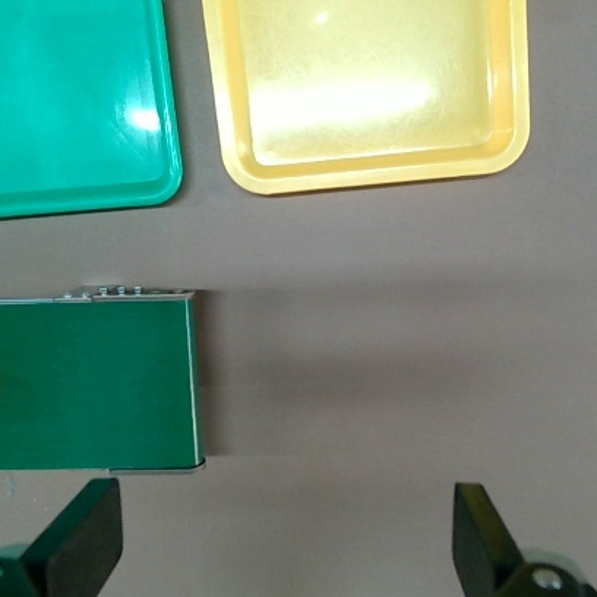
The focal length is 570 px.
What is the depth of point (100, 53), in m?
0.495
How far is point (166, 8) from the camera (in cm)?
48.9
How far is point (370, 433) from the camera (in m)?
0.559
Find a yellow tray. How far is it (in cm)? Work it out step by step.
Location: (370, 54)
Endpoints: (212, 66), (526, 56)
Size in pixels = √((526 − 212)² + (66 − 56)²) = 314 px
Real size ≈ 26.7 cm
Distance from the camera = focal length × real size ÷ size in pixels = 570 × 26.7 ÷ 314 = 48.5 cm
